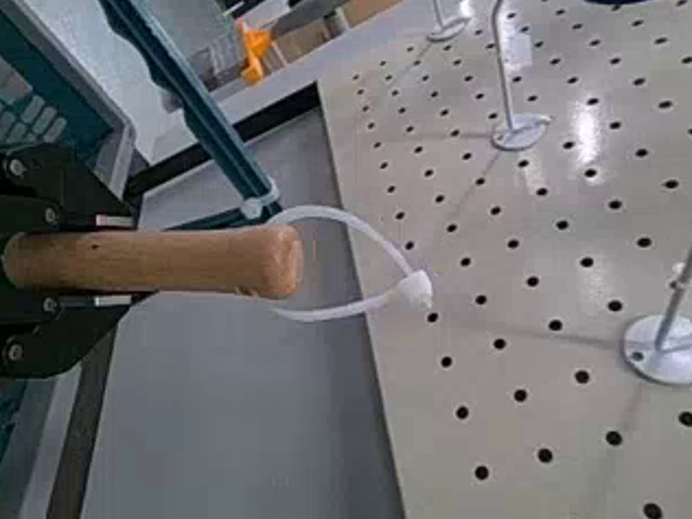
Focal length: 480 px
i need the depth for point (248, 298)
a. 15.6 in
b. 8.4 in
a. 15.6 in
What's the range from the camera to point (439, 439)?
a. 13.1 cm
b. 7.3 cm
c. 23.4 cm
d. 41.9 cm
c. 23.4 cm
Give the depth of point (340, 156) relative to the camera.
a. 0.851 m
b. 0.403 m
b. 0.403 m
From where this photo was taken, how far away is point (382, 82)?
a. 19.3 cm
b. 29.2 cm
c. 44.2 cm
c. 44.2 cm
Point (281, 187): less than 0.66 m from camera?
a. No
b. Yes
b. Yes
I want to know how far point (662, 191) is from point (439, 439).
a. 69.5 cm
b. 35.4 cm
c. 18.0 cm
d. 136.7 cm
c. 18.0 cm
